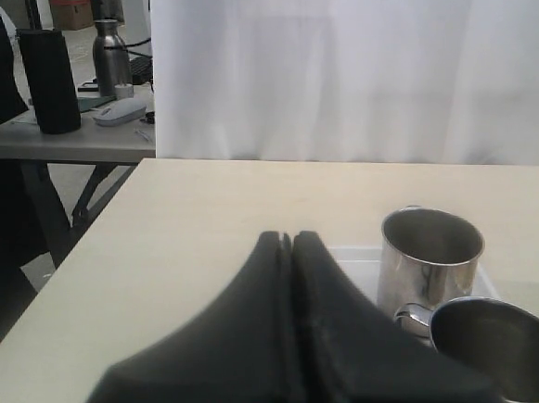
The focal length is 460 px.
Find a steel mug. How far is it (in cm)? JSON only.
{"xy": [431, 251], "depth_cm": 42.3}
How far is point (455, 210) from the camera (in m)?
0.589
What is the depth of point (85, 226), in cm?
100.2
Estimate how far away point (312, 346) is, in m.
0.069
